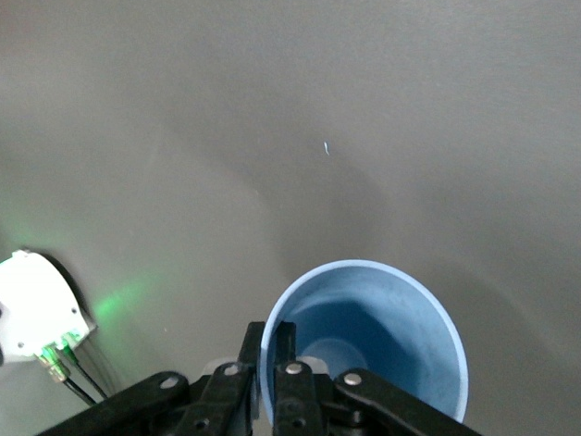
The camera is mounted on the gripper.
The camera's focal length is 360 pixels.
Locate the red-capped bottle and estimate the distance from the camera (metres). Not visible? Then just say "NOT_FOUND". NOT_FOUND
Tell me how far it is between point (225, 367) and point (150, 18). Going straight from point (225, 367) to point (150, 18) covers 0.283 m.
I'm wondering how far point (364, 303) is from the cup seen at (367, 343). Not visible? Then just say "NOT_FOUND". The segment joining the cup seen at (367, 343) and point (364, 303) has a length of 0.038 m.
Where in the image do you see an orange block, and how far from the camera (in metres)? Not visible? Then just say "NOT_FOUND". NOT_FOUND
